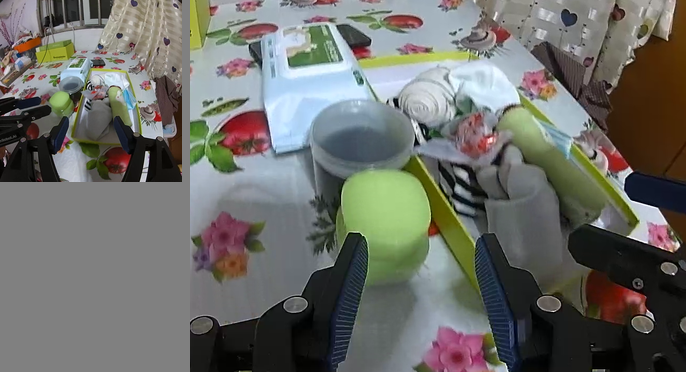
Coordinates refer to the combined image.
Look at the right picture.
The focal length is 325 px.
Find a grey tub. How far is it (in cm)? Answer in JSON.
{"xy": [360, 144], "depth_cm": 21.1}
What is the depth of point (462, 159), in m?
0.223
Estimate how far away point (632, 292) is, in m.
0.212
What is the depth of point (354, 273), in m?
0.101
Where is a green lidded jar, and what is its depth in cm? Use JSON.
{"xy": [386, 212], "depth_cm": 16.7}
